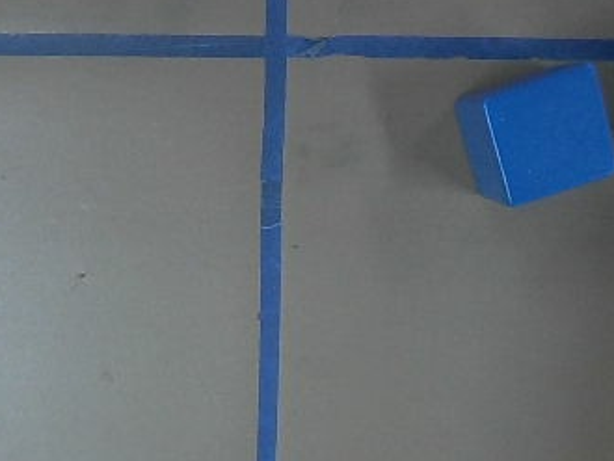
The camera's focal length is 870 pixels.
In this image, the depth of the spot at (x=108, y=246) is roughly 17 in.
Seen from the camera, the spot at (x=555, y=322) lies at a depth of 18 in.
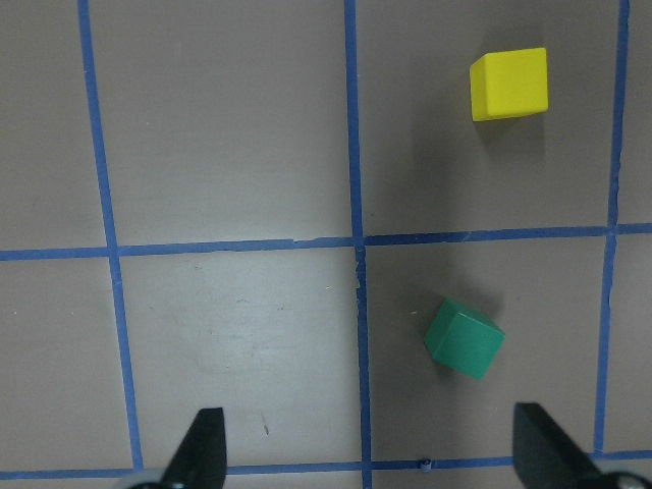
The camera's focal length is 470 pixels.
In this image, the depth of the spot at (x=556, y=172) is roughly 17 in.
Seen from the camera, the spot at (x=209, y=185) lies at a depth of 18 in.
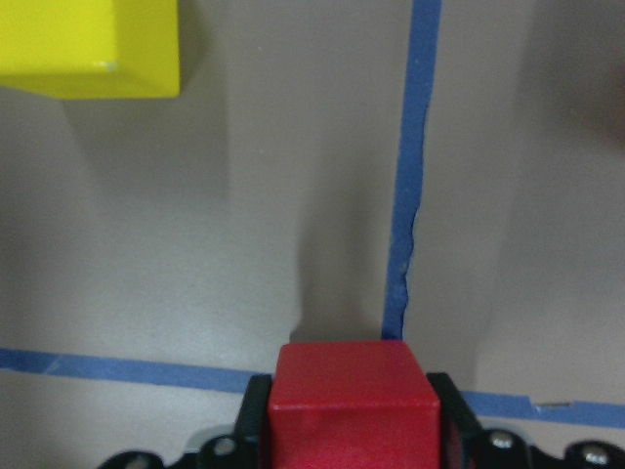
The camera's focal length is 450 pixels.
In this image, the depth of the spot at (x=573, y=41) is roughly 6 in.
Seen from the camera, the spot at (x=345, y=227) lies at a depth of 7 in.
